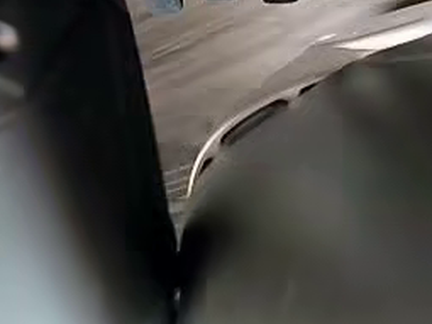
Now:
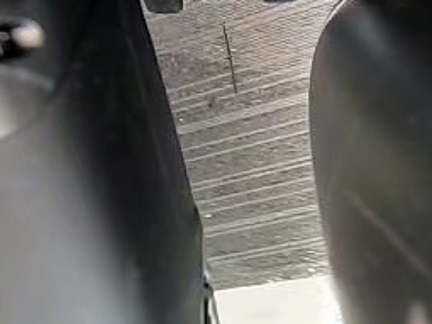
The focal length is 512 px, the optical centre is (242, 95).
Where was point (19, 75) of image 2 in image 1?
moved
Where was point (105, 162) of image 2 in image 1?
on the gripper
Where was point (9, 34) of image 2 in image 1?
on the gripper
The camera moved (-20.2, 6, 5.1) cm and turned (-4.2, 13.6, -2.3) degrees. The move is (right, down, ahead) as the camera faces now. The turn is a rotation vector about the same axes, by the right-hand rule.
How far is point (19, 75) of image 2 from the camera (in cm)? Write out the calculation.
In image 1: it moved, so can't triangulate
Depth: about 4.2 cm
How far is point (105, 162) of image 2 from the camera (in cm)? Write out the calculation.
In image 1: it moves with the camera, so can't triangulate
Depth: about 5.1 cm
